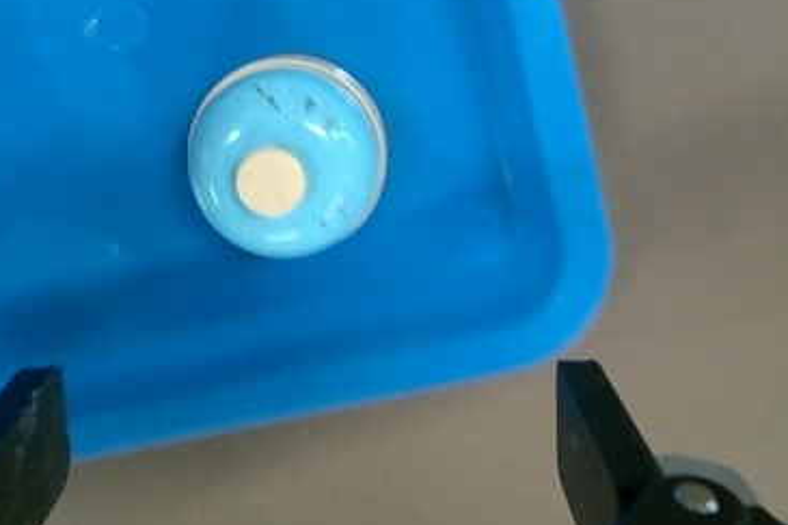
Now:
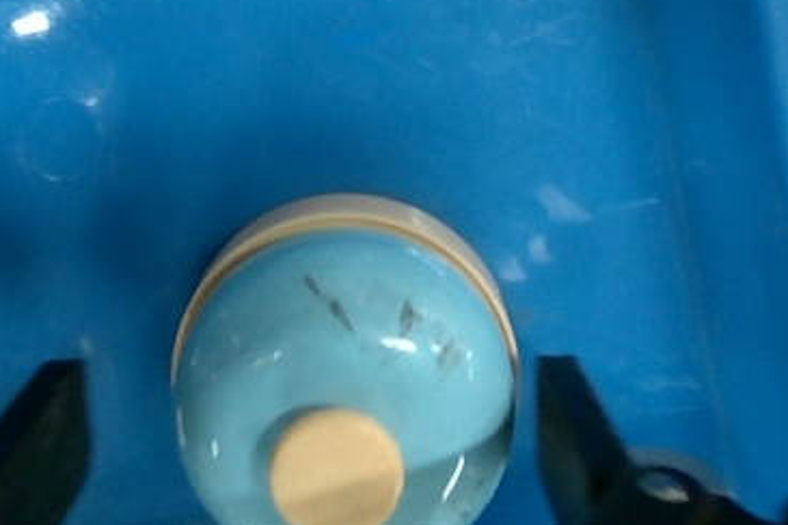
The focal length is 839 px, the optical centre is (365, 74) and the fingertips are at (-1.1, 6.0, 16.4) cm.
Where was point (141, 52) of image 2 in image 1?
out of view
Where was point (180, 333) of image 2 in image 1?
[192, 128]
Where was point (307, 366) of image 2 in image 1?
[256, 128]
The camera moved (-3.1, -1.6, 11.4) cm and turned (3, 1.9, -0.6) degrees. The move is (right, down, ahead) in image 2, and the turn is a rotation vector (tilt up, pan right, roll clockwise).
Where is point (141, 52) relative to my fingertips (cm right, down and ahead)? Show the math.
Match in image 1: out of view, so can't triangulate
Depth: about 16.0 cm
Right of the camera = (x - centre x) * depth / focal length = (141 - 365) * 16.0 / 839 = -4.3 cm
Down from the camera = (y - centre y) * depth / focal length = (52 - 74) * 16.0 / 839 = -0.4 cm
From the fingertips = (right, down, depth) - fingertips = (-4.3, -0.4, 16.0) - (-1.1, 6.0, 16.4) = (-3.2, -6.4, -0.4) cm
Would the fingertips close on that exact spot? no
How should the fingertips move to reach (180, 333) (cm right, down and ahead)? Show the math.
Match in image 1: (192, 128)
Lens distortion: small
With the camera's turn undone = (192, 128) rotated by (-3, -1.9, 0.6) degrees = (161, 171)
Disparity in y = 171 - 333 = -162 px
Pixels from centre = 171 - 74 = 97 px
Depth = (focal length * move down - pixels from centre * move ahead) / disparity = (839 * (-1.6) - 97 * 11.4) / (-162) = (-1342.4 - 1105.8) / (-162) = -2448.2 / (-162) = 15.1 cm
Right of the camera = (x - centre x) * depth / focal length = (180 - 365) * 15.1 / 839 = -3.3 cm
Down from the camera = (y - centre y) * depth / focal length = (333 - 74) * 15.1 / 839 = 4.7 cm
From the fingertips = (right, down, depth) - fingertips = (-3.3, 4.7, 15.1) - (-1.1, 6.0, 16.4) = (-2.2, -1.3, -1.3) cm
Would the fingertips close on that exact spot? maybe
